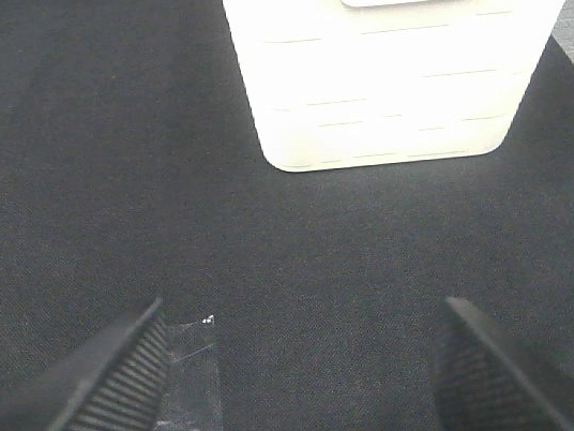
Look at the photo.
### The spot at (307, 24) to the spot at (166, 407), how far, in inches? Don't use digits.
ten inches

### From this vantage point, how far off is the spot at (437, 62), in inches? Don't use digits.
fourteen inches

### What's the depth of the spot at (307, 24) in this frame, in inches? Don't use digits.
thirteen inches

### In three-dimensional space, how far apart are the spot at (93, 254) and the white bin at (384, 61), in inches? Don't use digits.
ten inches

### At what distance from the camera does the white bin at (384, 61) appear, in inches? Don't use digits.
fourteen inches

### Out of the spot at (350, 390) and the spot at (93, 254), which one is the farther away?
the spot at (93, 254)

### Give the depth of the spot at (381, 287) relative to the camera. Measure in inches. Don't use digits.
fifteen inches

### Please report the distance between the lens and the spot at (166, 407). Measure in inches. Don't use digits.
fourteen inches

